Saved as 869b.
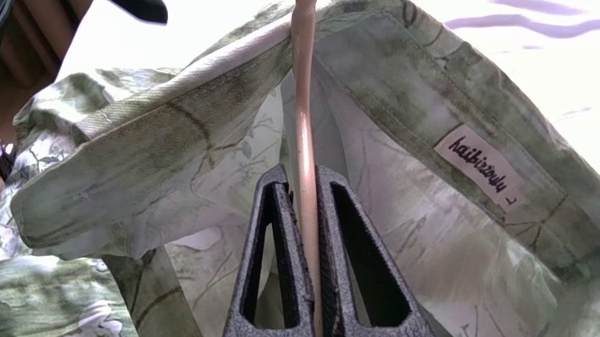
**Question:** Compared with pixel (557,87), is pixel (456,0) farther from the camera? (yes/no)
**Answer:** yes

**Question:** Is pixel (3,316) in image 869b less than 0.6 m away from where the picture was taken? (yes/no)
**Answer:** yes

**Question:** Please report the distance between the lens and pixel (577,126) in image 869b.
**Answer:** 0.354 m

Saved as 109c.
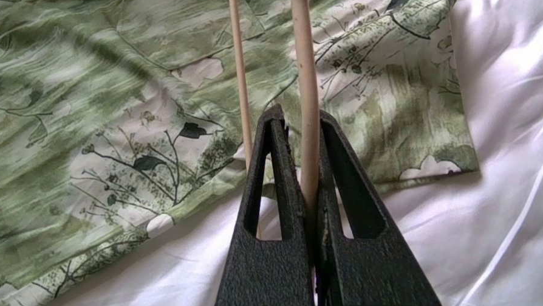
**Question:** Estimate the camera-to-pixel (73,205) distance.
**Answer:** 0.309 m

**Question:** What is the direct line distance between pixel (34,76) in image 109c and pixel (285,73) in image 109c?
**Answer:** 0.222 m

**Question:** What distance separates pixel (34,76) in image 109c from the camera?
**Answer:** 0.338 m

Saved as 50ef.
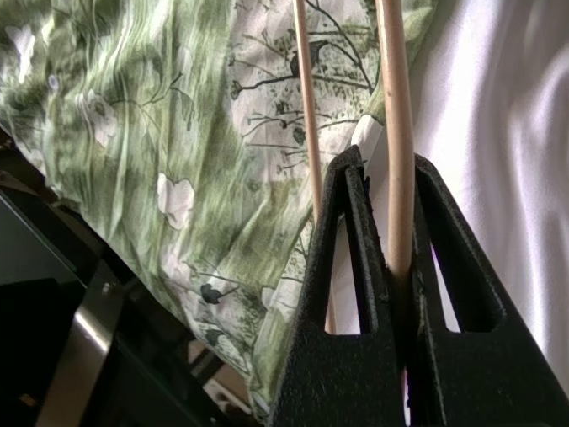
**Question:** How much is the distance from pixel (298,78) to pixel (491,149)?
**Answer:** 0.107 m

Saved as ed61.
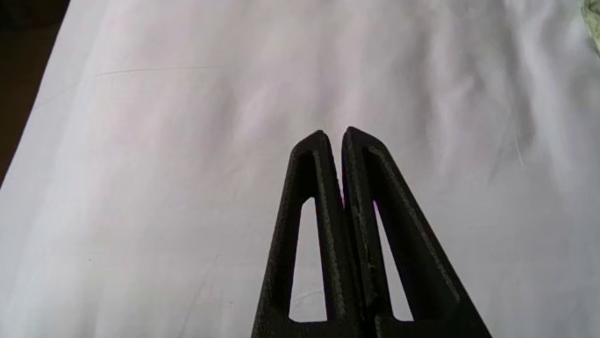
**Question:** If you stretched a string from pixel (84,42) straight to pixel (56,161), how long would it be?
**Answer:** 0.104 m

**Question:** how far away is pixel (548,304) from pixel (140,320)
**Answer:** 0.198 m

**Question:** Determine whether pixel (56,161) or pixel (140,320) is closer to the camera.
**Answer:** pixel (140,320)

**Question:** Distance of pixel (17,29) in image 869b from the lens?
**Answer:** 1.316 m

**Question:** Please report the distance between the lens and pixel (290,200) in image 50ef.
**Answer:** 0.292 m

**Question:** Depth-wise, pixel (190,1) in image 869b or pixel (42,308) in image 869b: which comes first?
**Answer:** pixel (42,308) in image 869b

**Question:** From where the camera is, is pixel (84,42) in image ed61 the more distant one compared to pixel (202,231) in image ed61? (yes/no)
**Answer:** yes

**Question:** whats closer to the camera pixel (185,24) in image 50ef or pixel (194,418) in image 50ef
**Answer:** pixel (185,24) in image 50ef

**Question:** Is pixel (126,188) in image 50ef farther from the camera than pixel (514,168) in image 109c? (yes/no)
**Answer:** yes

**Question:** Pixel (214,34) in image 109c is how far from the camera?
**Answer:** 0.345 m

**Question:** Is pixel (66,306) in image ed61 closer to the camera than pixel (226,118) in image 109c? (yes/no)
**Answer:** yes

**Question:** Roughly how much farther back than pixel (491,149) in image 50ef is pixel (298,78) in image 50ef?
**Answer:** 0.063 m

